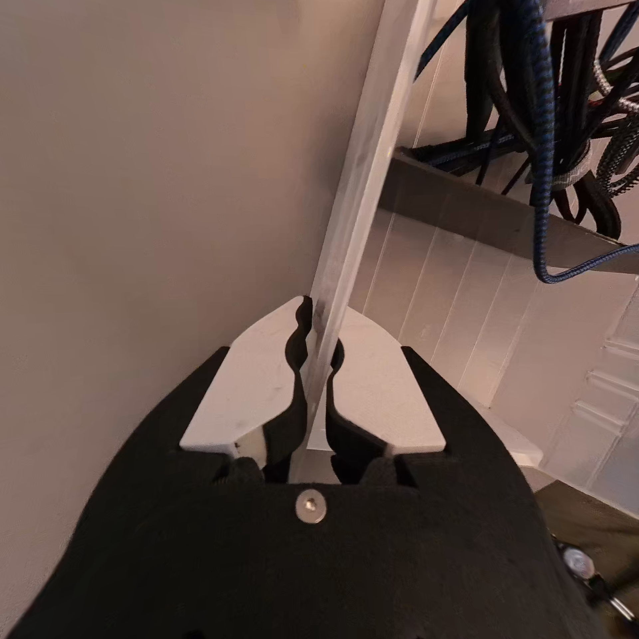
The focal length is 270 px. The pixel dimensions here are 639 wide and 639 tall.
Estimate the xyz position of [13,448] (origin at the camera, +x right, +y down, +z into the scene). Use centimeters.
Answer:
(-19.5, 8.2, 17.1)

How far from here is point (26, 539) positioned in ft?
0.621

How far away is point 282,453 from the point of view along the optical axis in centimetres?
7.5

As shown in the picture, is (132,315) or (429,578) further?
(132,315)

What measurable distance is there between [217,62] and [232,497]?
19.5cm

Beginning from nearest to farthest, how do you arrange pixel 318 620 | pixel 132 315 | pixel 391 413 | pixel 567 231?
pixel 318 620, pixel 391 413, pixel 567 231, pixel 132 315

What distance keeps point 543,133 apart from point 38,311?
0.254 metres

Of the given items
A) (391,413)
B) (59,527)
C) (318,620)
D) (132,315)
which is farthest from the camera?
(59,527)

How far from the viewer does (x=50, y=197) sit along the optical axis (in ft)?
0.466

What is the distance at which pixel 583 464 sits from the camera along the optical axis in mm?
216

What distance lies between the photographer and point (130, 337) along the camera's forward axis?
0.553 feet

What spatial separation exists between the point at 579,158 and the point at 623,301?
13.6 centimetres

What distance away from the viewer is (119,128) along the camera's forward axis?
14.0 centimetres

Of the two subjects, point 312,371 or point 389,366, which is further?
point 312,371

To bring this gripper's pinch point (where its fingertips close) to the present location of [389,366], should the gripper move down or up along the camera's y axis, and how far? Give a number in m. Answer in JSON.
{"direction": "down", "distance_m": 0.024}

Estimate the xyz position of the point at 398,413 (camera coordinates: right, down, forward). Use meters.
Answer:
(0.021, 0.025, 0.071)

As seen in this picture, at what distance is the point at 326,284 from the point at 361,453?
0.072m

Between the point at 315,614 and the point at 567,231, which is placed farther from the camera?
the point at 567,231

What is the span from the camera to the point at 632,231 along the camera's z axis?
8.77 inches

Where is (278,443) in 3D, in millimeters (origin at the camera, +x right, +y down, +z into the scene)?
(-11, 33, 70)

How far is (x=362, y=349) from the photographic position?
0.093m

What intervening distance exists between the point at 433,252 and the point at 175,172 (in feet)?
0.559

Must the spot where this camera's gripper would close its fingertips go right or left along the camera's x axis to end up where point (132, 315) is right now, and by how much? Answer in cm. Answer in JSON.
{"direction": "left", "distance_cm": 11.5}

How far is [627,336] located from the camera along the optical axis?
198 millimetres

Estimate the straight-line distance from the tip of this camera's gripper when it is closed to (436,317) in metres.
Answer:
0.111

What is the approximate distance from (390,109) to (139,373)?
195mm

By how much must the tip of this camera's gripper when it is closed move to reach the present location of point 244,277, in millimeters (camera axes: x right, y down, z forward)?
(-48, -18, 29)
